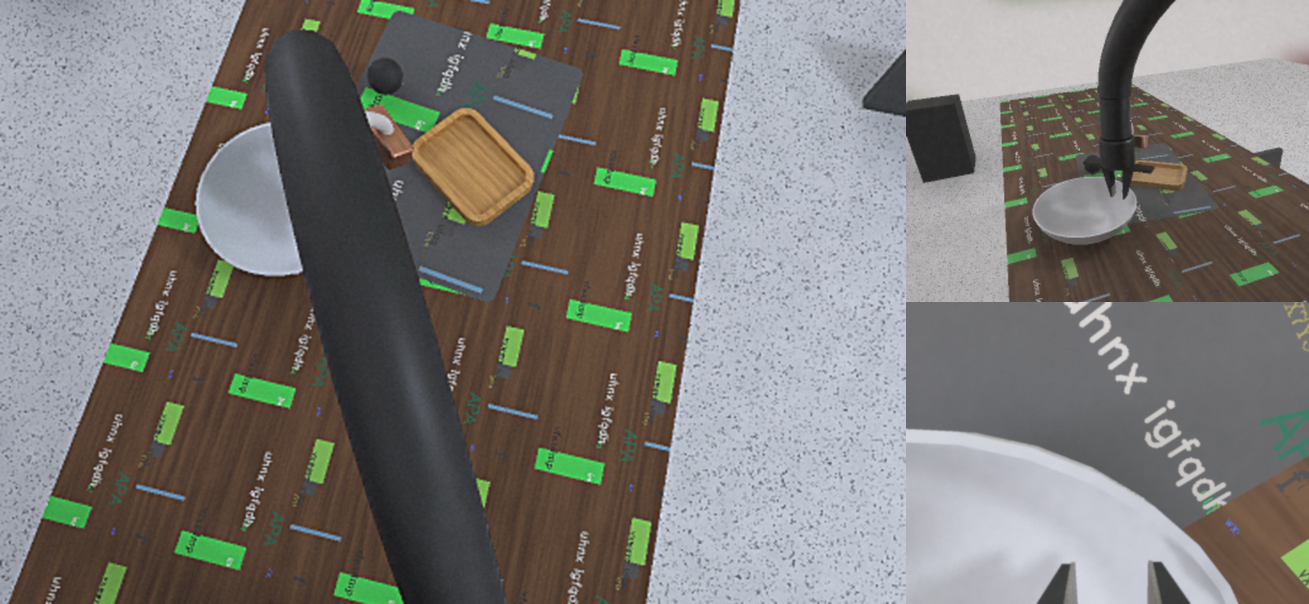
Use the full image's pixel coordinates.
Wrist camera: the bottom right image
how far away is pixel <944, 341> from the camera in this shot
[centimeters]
10.5 centimeters.
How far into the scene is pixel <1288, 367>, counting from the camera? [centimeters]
10.9 centimeters.
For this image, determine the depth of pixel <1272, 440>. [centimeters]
11.9 centimeters.
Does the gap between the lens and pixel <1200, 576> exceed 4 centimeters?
Yes.
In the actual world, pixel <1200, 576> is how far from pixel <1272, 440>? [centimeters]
6.1 centimeters.
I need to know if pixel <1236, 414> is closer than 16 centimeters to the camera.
Yes.
